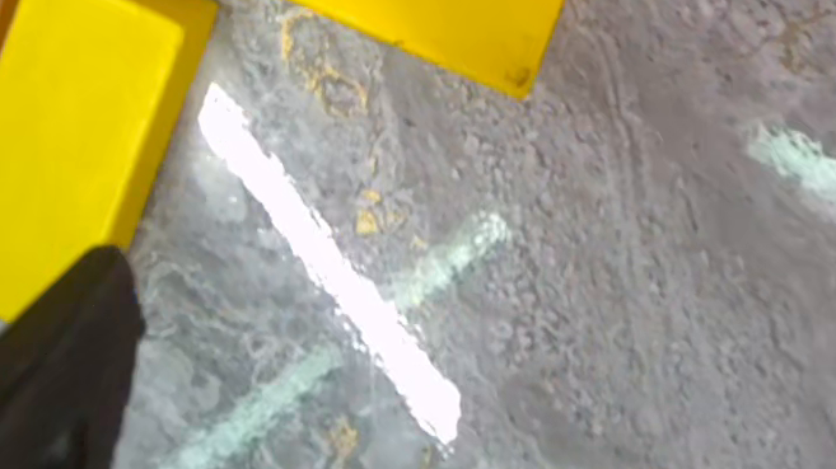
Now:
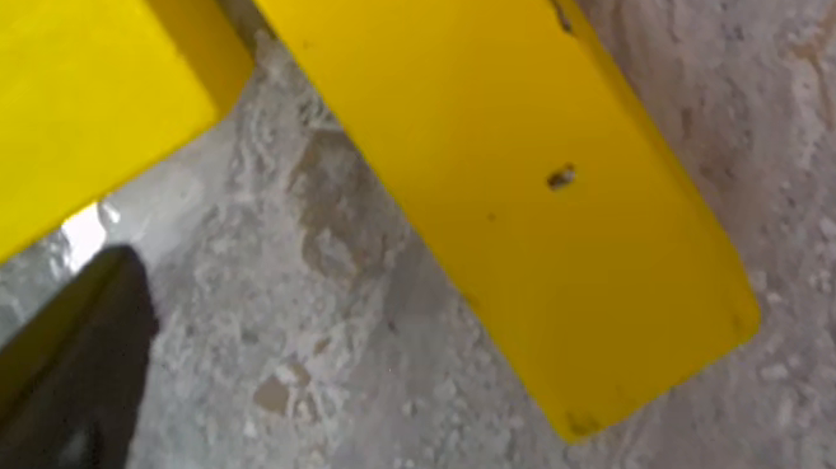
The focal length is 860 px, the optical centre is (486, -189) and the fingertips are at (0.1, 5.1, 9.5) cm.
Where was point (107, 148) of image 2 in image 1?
[137, 93]
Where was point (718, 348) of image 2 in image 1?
out of view
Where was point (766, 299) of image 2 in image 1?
out of view
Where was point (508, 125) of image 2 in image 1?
out of view
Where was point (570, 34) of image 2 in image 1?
out of view
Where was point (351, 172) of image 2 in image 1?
[320, 35]
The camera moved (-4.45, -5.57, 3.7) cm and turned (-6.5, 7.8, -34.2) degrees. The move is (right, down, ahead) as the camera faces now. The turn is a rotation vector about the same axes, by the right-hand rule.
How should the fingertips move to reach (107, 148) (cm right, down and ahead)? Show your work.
Match in image 1: (137, 93)
Lens distortion: small
Without the rotation = (137, 93) rotated by (6.5, -7.8, 34.2) degrees = (-74, -280)
Parallax in y = -280 - 148 = -428 px
Pixels from centre = -280 - (-189) = -91 px
Depth = (focal length * move down - pixels from centre * move ahead) / parallax = (860 * (-5.57) - (-91) * 3.7) / (-428) = (-4790.2 - (-336.7)) / (-428) = -4453.5 / (-428) = 10.4 cm
Right of the camera ~ -4.6 cm
Down from the camera ~ 3.8 cm
From the fingertips = (right, down, depth) - fingertips = (-4.6, 3.8, 10.4) - (0.1, 5.1, 9.5) = (-4.7, -1.3, 0.9) cm
Between the fingers? maybe
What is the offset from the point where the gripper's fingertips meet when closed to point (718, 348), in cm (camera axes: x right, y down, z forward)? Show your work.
Match in image 1: out of view, so can't triangulate
Depth ~ 10.7 cm
Right of the camera ~ 2.9 cm
Down from the camera ~ 6.3 cm
From the fingertips = (right, down, depth) - fingertips = (2.9, 6.3, 10.7) - (0.1, 5.1, 9.5) = (2.8, 1.2, 1.2) cm
Between the fingers? maybe
